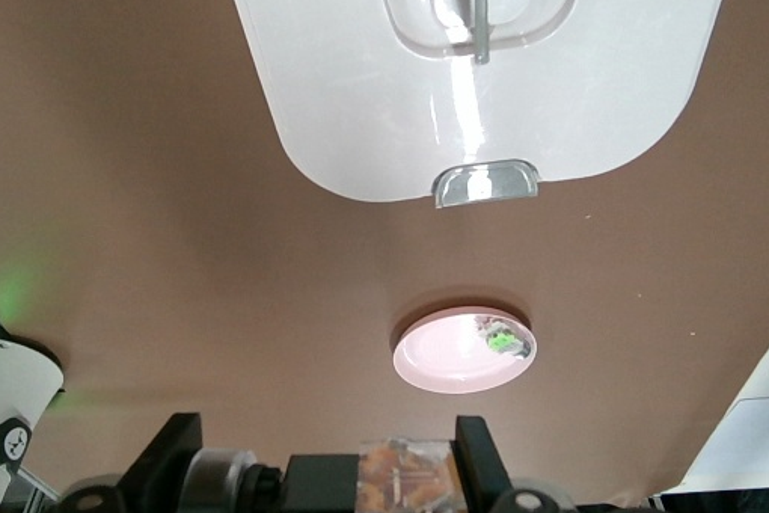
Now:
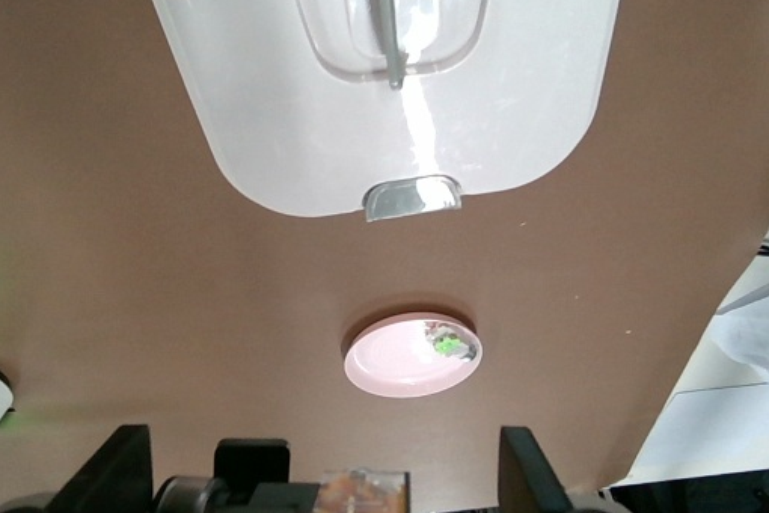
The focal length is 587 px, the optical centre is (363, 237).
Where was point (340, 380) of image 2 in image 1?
[387, 373]
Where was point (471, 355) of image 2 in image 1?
[525, 352]
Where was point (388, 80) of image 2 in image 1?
[472, 54]
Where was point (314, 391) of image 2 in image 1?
[360, 383]
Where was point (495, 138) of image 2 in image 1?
[580, 119]
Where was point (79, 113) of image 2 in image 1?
[136, 93]
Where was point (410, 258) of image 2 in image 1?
[467, 250]
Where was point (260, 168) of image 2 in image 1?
[326, 148]
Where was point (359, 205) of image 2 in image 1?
[428, 191]
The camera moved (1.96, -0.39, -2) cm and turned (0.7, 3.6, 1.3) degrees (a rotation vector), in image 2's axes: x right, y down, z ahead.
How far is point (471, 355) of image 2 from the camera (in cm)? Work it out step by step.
Match in image 1: (525, 352)
Lens distortion: small
With the camera's turn undone = (525, 352) rotated by (-0.7, -3.6, -1.3) degrees = (489, 354)
Parallax in x = 489 - 471 = 18 px
Pixels from centre = 489 - 363 = 126 px
Depth = (focal length · move right - pixels from centre · move ahead) / parallax = (587 · 1.96 - 126 · (-2)) / 18 = (1150.52 - (-252)) / 18 = 1402.52 / 18 = 77.9 cm
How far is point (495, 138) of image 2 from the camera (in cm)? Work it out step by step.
Match in image 1: (580, 119)
Lens distortion: small
With the camera's turn undone = (580, 119) rotated by (-0.7, -3.6, -1.3) degrees = (536, 124)
Parallax in x = 536 - 495 = 41 px
Pixels from centre = 536 - 363 = 173 px
Depth = (focal length · move right - pixels from centre · move ahead) / parallax = (587 · 1.96 - 173 · (-2)) / 41 = (1150.52 - (-346)) / 41 = 1496.52 / 41 = 36.5 cm
